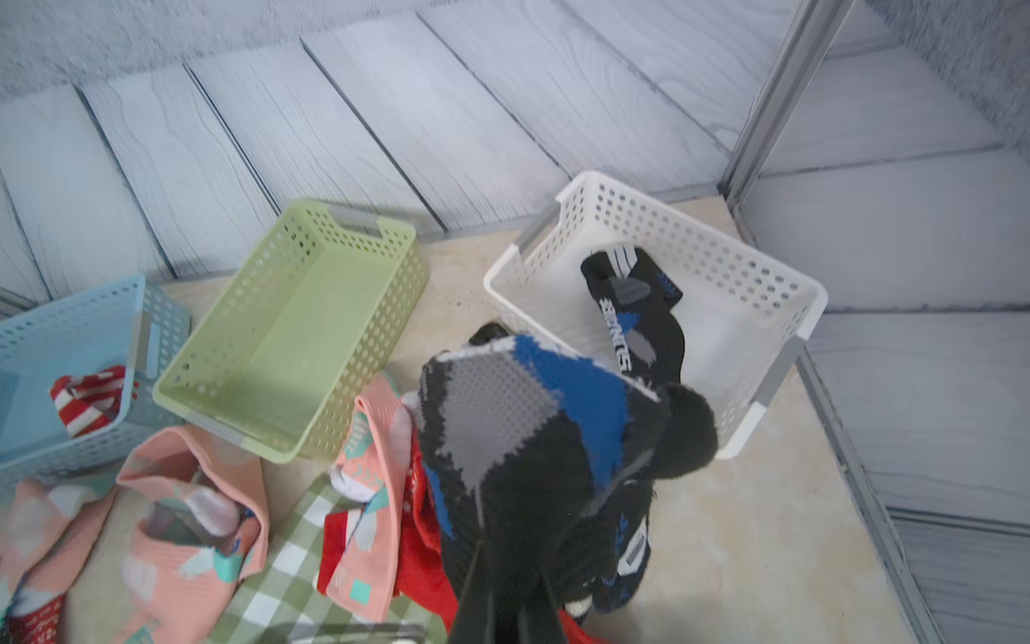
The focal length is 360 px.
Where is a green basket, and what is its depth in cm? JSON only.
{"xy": [295, 338], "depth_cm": 49.6}
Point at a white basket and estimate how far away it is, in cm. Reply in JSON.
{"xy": [749, 309], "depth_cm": 43.1}
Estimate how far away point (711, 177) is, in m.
0.52
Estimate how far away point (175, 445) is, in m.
0.39
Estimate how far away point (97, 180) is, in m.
0.47
